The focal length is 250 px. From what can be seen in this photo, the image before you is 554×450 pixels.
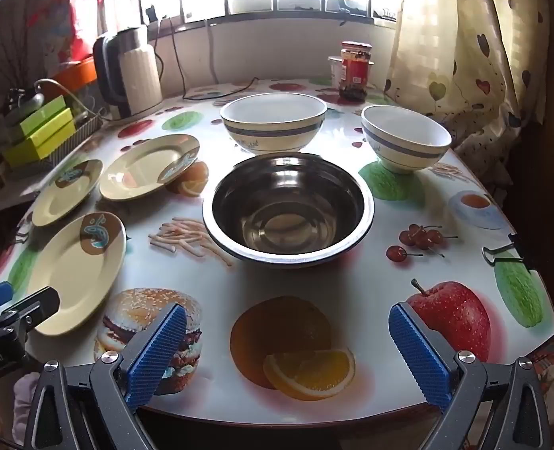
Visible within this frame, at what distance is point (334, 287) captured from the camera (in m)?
0.17

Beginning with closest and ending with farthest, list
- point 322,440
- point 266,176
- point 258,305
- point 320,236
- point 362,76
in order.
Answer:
1. point 322,440
2. point 258,305
3. point 320,236
4. point 266,176
5. point 362,76

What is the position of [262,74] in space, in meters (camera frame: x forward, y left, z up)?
(0.644, 0.048, 0.458)

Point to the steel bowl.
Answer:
(288, 207)

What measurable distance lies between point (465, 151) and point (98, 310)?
2.417 ft

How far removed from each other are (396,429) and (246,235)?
186mm

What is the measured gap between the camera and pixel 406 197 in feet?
0.77

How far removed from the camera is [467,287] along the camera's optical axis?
0.15 m

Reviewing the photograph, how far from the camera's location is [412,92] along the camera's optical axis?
1.671ft

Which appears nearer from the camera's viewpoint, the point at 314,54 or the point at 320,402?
the point at 320,402

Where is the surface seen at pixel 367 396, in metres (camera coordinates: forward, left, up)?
(0.112, -0.053, -0.102)

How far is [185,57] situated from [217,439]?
85.0cm

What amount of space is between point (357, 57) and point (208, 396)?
22.41 inches

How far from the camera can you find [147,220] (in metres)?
0.23

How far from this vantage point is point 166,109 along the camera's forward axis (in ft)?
1.64

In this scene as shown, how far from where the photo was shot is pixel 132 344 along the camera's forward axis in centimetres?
7.2

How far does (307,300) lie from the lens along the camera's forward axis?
162mm

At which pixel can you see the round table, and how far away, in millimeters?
[365, 289], 165 millimeters

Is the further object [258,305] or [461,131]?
[461,131]
